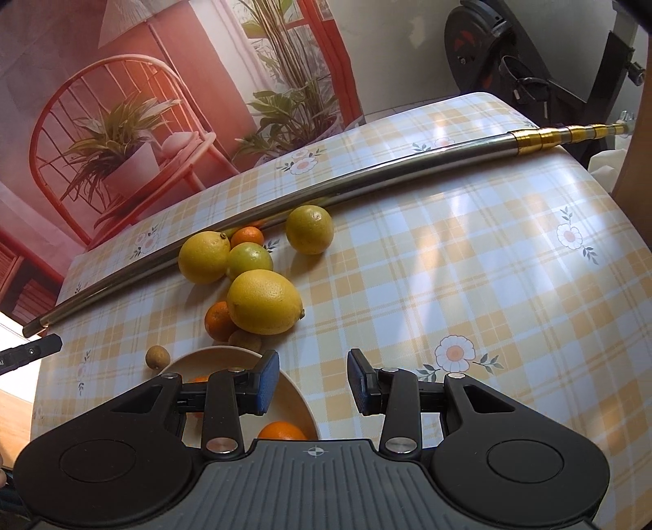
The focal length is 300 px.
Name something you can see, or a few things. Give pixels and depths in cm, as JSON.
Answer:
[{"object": "large lemon", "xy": [264, 303], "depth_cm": 23.1}, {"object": "cream plate", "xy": [296, 398], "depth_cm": 20.8}, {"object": "orange", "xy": [281, 431], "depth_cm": 18.9}, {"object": "table", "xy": [469, 261], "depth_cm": 23.7}, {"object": "small brown fruit", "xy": [158, 358], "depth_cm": 27.8}]

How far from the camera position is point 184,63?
50.7cm

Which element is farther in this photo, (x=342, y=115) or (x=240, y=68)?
(x=342, y=115)

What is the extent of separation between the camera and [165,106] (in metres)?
0.544

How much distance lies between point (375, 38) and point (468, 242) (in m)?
1.206

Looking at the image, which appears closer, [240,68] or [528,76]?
[528,76]

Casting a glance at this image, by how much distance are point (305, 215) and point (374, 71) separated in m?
1.199

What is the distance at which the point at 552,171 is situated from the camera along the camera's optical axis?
24.5cm

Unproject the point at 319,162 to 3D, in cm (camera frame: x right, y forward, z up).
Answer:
(1.1, 38.1, 16.3)

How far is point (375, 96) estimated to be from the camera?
1.159 m

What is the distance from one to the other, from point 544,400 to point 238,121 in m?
0.818

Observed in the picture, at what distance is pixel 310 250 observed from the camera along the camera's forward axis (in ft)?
0.921

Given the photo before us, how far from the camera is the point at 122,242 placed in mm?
476

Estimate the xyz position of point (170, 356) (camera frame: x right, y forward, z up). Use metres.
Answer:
(-0.153, 0.299, -0.076)

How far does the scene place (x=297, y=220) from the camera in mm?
273

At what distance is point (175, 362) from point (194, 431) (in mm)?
68

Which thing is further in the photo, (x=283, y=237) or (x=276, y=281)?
(x=283, y=237)

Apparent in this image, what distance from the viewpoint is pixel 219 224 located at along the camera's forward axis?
0.333m
